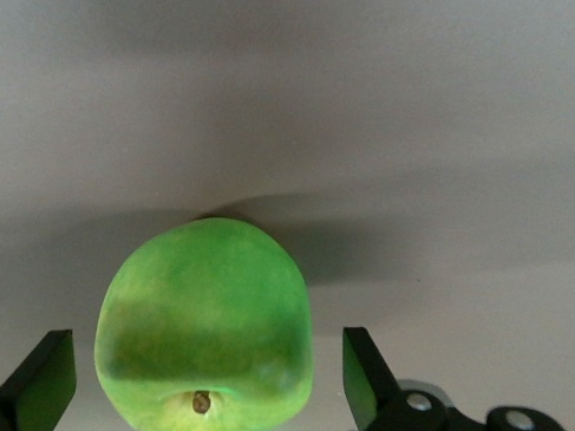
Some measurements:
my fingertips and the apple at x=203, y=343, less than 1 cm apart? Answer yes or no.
No
